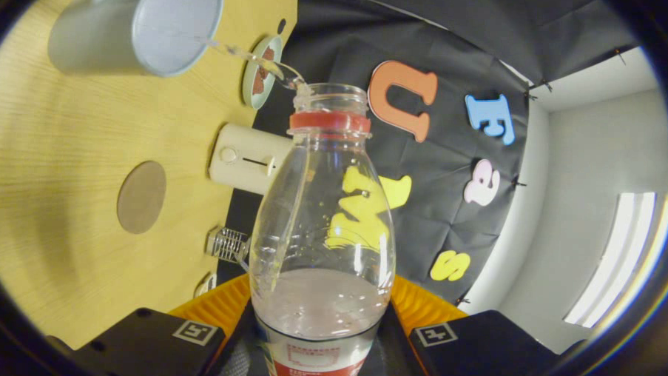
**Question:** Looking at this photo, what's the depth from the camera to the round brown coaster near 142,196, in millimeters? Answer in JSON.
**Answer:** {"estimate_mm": 228}

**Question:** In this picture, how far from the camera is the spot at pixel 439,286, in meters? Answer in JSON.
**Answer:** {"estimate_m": 1.110}

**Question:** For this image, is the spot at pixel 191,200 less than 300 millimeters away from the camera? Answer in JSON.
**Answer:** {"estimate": false}

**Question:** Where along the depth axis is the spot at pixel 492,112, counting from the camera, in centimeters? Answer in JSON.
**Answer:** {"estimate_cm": 97.9}

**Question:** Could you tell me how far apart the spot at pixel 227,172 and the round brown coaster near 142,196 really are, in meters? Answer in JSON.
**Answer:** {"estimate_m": 0.199}

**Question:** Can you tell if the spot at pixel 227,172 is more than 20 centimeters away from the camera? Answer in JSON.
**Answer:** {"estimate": true}

